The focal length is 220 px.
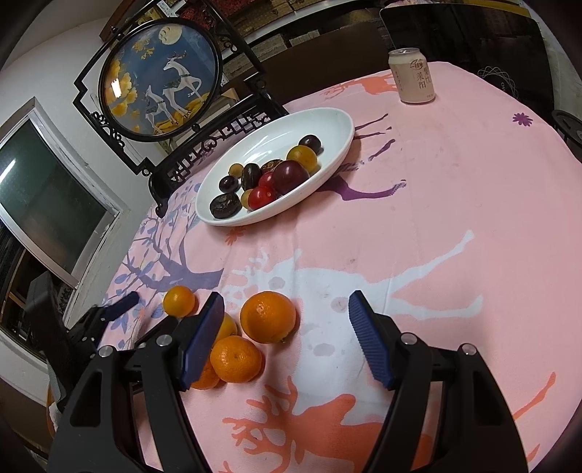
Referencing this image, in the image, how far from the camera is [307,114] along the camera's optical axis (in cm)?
34.5

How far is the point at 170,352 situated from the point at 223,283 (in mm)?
168

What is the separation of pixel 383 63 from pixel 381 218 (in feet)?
3.402

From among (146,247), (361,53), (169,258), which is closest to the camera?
(169,258)

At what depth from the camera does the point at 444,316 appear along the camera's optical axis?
11.1 cm

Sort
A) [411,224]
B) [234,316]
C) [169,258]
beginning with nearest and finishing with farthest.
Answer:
[411,224] < [234,316] < [169,258]

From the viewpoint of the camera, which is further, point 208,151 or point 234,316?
point 208,151

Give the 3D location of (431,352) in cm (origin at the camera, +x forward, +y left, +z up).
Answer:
(6.7, -5.7, -4.5)

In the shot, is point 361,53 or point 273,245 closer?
point 273,245

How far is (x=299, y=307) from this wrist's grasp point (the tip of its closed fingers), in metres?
0.048

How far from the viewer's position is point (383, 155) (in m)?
0.229

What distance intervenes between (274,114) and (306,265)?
40.7 centimetres

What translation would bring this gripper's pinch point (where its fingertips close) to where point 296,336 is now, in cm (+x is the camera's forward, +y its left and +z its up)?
(2.9, -0.5, -3.8)

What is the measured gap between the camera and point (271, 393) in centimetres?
13.5

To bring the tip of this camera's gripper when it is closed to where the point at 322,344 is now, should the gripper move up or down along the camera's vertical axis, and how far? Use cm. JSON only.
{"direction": "down", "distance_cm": 3.9}

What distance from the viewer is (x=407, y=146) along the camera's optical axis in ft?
0.716

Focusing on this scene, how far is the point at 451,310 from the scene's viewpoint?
0.110 m

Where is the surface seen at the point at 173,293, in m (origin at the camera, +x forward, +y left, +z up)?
(0.223, 0.128, -0.062)

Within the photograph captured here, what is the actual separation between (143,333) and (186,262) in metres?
0.128

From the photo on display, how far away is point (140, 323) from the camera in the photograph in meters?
0.270

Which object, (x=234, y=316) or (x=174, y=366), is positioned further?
(x=234, y=316)

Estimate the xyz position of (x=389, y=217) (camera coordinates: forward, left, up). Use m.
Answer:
(0.180, -0.088, 0.017)

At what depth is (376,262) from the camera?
0.163 m

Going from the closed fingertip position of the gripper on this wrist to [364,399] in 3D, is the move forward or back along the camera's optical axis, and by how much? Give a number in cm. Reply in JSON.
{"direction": "back", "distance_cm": 2.3}

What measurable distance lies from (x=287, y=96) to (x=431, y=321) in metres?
1.207

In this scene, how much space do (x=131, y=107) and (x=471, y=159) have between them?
0.625m

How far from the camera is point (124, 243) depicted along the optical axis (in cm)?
111.6
